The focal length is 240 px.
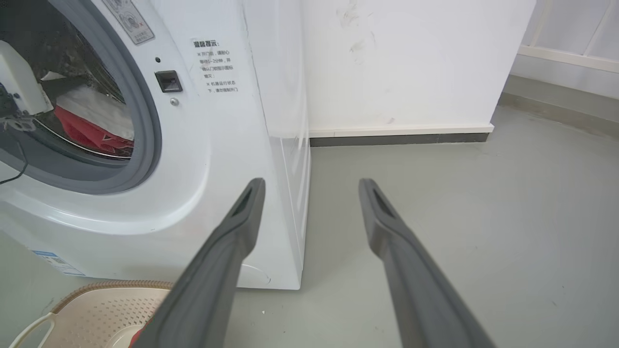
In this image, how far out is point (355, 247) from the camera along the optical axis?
619mm

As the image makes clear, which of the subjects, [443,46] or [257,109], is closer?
[257,109]

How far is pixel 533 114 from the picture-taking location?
3.457ft

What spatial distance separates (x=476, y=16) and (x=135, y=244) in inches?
40.35

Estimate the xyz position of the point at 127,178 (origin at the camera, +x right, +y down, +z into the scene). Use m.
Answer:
(-0.265, 0.012, 0.344)

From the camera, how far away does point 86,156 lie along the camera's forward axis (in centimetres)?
42.5

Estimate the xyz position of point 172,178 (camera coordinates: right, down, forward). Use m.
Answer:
(-0.197, 0.011, 0.346)

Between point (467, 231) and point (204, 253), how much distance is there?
734 mm

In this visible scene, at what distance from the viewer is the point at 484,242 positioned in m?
0.598

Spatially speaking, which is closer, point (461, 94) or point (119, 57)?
point (119, 57)

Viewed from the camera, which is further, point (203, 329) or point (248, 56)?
point (248, 56)

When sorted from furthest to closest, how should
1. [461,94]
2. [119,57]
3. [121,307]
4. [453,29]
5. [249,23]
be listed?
[461,94] → [453,29] → [121,307] → [119,57] → [249,23]

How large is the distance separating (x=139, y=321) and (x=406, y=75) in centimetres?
98.4

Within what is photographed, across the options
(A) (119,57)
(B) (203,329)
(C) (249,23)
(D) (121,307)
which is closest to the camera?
(B) (203,329)

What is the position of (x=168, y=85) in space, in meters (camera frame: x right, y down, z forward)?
(-0.150, -0.092, 0.254)

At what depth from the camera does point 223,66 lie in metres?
0.218

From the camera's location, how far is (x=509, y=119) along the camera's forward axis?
1.032 metres

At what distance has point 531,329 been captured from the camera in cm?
43.9

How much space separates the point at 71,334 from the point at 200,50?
57.2 cm

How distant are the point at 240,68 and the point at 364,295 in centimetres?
51.8

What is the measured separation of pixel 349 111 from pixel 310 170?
26.7 cm

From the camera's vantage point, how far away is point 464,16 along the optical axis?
66.7cm

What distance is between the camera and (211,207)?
34.7cm
